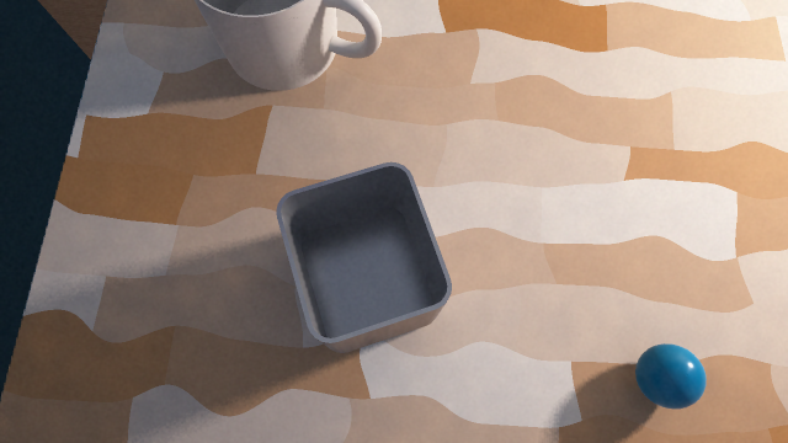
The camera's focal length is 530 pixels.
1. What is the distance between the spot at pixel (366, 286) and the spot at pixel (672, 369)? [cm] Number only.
16.8
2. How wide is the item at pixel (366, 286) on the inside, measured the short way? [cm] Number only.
6.5
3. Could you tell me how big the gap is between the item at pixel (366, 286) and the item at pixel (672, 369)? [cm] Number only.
11.0
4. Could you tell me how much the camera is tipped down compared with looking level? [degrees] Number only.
72
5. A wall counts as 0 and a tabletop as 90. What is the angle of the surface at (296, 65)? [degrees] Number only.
3
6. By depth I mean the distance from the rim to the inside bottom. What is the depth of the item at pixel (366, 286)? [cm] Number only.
6.4
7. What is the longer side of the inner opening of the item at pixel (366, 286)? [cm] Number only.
7.2
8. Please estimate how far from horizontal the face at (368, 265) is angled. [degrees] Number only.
0
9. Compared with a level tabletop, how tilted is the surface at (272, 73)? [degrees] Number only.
87
